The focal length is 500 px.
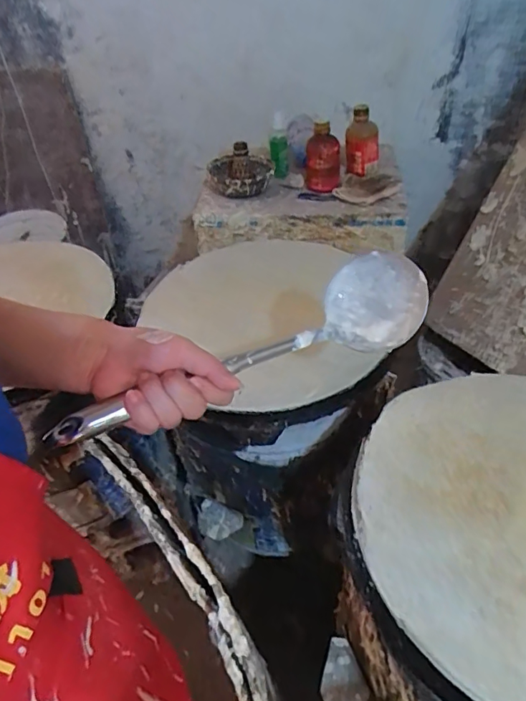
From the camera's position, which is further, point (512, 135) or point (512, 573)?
point (512, 135)

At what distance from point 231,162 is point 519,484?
0.83m

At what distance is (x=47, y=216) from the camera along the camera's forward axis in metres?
1.62

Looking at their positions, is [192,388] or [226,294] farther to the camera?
[226,294]

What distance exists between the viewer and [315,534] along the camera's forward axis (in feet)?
3.09

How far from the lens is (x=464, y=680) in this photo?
40.6 cm

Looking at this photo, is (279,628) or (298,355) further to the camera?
(279,628)

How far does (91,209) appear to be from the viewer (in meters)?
1.75

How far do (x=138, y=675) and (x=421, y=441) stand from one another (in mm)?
403

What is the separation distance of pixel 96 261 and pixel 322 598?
36.59 inches

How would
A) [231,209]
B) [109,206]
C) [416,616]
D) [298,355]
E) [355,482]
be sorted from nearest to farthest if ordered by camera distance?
1. [416,616]
2. [355,482]
3. [298,355]
4. [231,209]
5. [109,206]

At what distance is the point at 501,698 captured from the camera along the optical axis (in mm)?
397

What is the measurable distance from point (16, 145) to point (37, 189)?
144 millimetres

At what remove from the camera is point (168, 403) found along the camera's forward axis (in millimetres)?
371

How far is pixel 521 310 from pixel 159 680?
103.3 centimetres

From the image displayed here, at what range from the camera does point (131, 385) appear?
1.241ft

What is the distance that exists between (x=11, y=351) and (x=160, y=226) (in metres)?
1.49

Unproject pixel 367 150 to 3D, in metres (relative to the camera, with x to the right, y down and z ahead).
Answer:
(0.223, -0.424, 1.067)

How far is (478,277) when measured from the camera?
1.25m

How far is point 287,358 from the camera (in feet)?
2.24

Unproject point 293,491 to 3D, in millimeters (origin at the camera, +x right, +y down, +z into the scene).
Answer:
(48, 221, 789)

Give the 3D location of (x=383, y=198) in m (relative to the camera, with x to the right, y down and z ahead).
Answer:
(0.239, -0.300, 0.993)

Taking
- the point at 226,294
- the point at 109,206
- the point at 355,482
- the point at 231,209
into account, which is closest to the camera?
the point at 355,482
